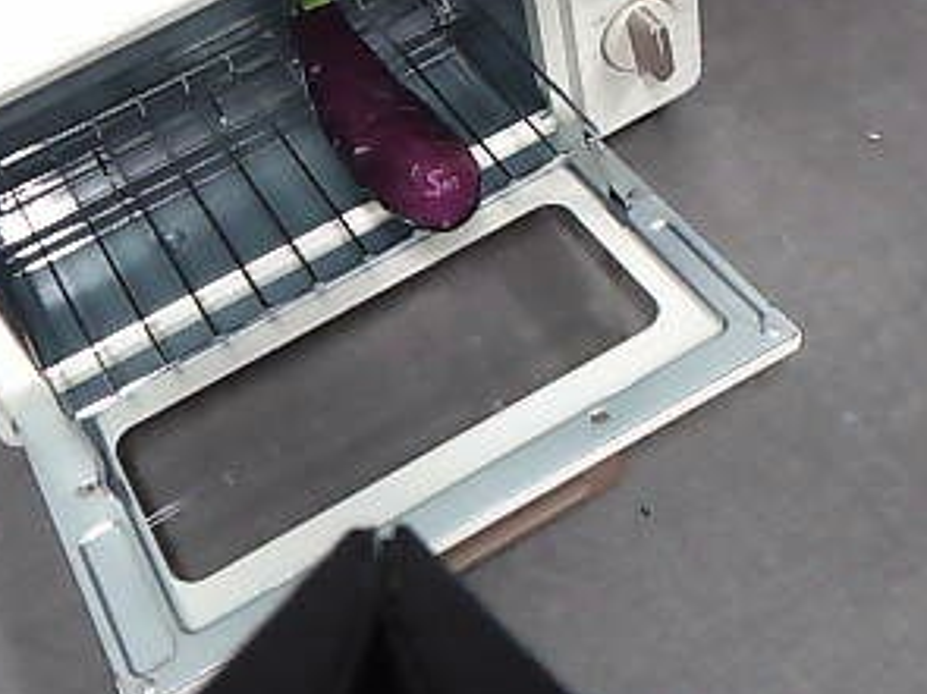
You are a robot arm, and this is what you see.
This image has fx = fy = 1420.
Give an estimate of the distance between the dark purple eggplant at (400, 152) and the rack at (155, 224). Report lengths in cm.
16.7

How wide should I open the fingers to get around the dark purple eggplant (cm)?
3.7

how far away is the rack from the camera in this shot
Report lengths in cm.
68.3

